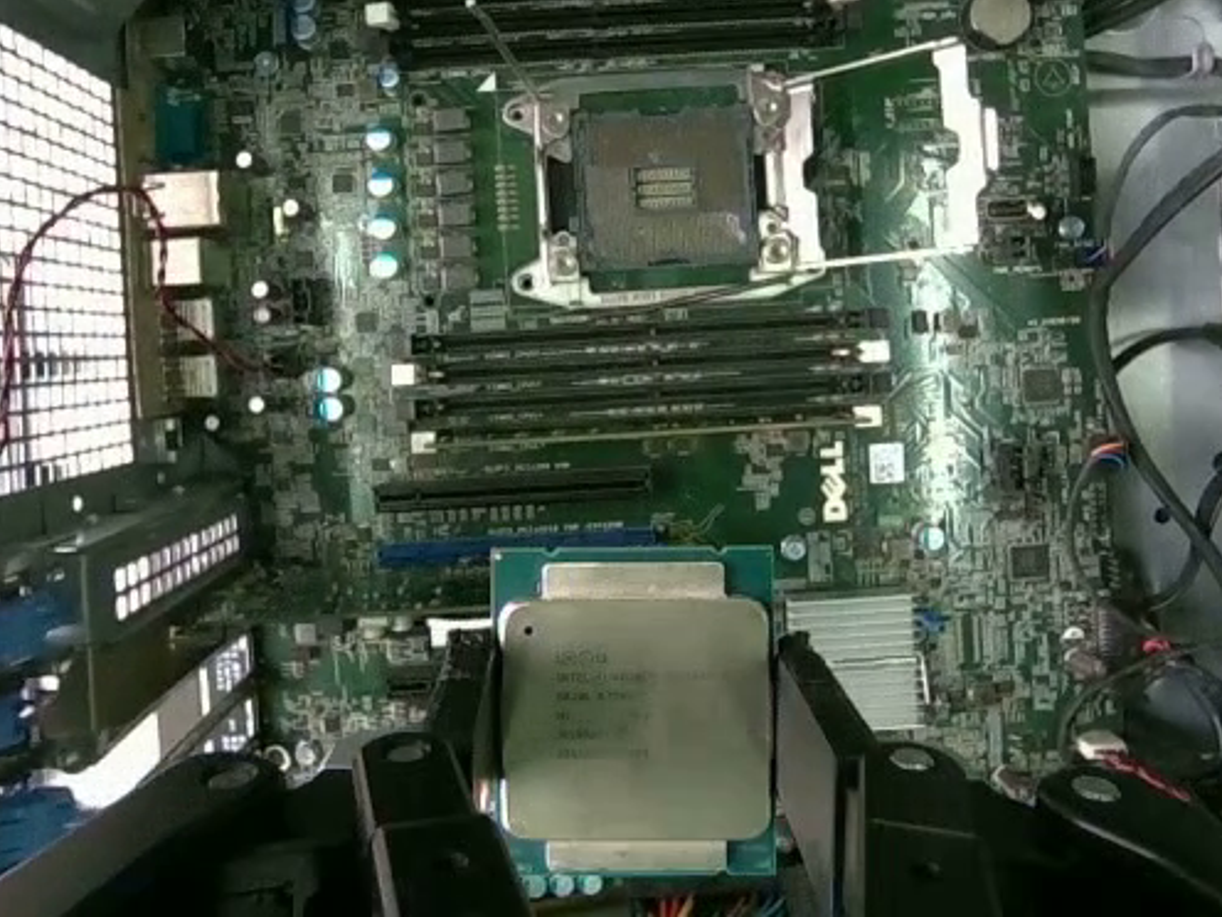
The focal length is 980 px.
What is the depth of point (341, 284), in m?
0.324
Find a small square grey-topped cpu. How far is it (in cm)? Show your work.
Pixel: (634, 693)
Edge pixels: (634, 564), (638, 838)
Size in the image = sqrt((638 - 634)^2 + (838 - 564)^2) = 274 px
Physical size ≈ 4.2 cm
Distance from the camera = focal length * physical size / size in the image = 980 * 4.2 / 274 = 15.0 cm
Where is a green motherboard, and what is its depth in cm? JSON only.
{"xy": [535, 326], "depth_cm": 32.4}
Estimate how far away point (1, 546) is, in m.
0.215
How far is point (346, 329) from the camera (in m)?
0.324
